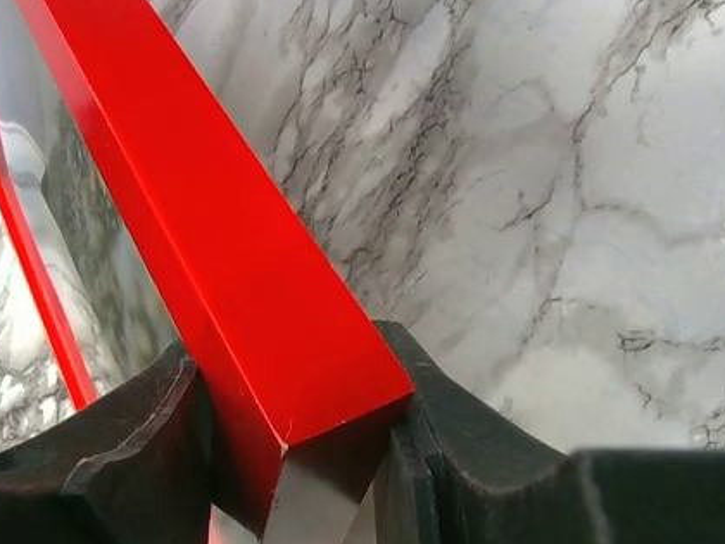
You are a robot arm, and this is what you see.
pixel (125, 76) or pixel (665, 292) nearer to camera pixel (125, 76)
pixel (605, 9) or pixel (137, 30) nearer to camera pixel (137, 30)
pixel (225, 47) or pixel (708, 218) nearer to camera pixel (708, 218)
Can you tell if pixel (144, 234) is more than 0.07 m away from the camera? Yes.
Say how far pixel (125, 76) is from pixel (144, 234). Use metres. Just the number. 0.033
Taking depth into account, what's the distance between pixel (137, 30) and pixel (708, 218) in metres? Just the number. 0.217
